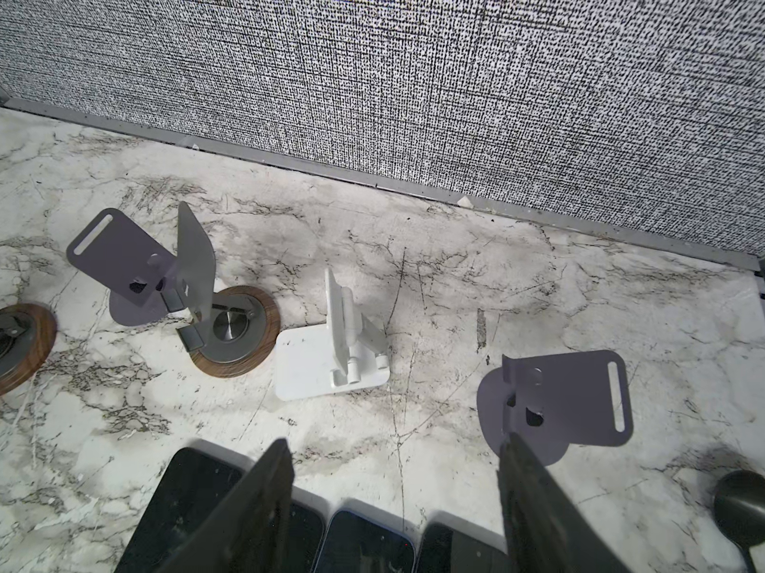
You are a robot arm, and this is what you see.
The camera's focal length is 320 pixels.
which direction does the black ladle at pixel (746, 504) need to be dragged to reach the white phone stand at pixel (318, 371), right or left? left
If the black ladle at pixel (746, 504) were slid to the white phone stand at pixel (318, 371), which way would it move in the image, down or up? up
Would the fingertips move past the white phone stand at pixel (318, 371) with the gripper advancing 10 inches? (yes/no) Yes
